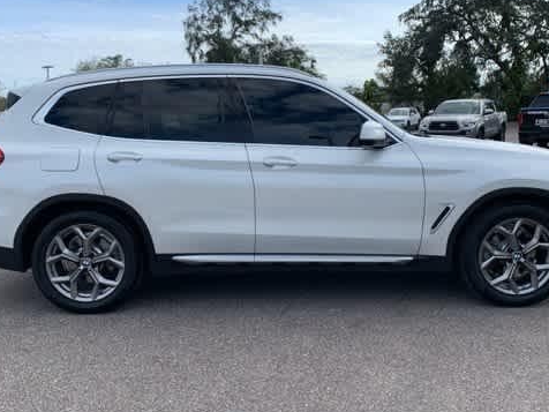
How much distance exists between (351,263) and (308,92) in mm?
1292

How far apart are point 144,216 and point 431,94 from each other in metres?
49.7

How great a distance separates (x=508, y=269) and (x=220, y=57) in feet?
167

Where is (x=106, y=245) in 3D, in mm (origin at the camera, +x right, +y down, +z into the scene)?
(-1223, 285, 4641)

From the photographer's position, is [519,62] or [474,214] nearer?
[474,214]

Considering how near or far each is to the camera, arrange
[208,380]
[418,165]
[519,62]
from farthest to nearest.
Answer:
[519,62]
[418,165]
[208,380]

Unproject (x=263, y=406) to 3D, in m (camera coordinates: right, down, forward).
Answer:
(-0.05, 1.01, 3.21)

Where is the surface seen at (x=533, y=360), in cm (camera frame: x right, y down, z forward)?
(152, 91, 372)

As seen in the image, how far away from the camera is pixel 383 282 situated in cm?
542

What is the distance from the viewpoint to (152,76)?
4731mm

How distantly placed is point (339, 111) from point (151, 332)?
2.05 meters

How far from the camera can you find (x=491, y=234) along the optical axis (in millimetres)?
4635

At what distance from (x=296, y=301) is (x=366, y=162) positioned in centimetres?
122

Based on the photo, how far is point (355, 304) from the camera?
190 inches

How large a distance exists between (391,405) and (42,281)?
8.91ft

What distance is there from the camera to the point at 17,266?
15.3 feet

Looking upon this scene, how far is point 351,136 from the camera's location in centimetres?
459

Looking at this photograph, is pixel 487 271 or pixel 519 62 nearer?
pixel 487 271

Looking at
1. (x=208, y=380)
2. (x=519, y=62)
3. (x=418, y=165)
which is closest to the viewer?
(x=208, y=380)

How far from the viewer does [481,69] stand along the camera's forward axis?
49.9m

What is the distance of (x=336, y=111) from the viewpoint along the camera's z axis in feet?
15.2

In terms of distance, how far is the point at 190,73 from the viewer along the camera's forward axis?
4.73 m
